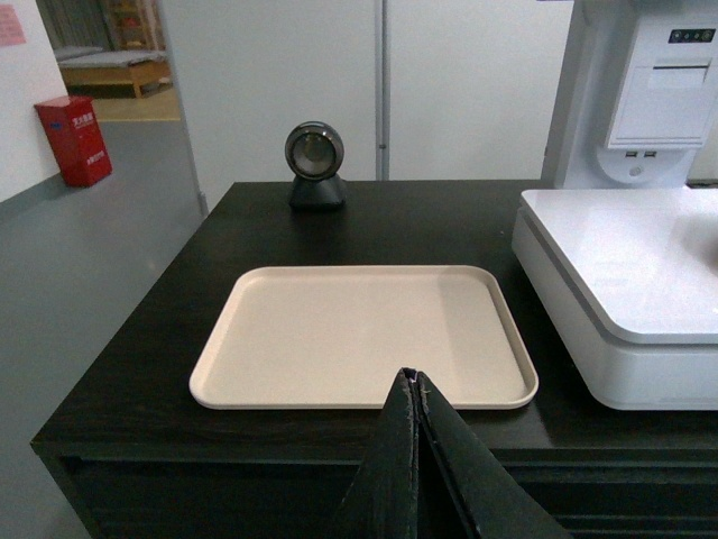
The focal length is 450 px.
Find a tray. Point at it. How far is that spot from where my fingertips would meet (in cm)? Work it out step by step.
Where the fingertips would meet: pixel (407, 381), depth ~ 10.0 cm
Tray: pixel (305, 337), depth ~ 46.1 cm
Forward = object depth - fingertip depth = 46.1 - 10.0 = 36.1 cm
Right of the fingertips ~ -7.2 cm
Down from the fingertips ~ 3.6 cm
Straight-line distance = sqrt(forward**2 + right**2 + down**2) = sqrt(36.1**2 + (-7.2)**2 + 3.6**2) = 37.0 cm
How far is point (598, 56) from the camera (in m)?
0.539
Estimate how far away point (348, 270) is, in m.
0.554
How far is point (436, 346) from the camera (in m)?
0.440
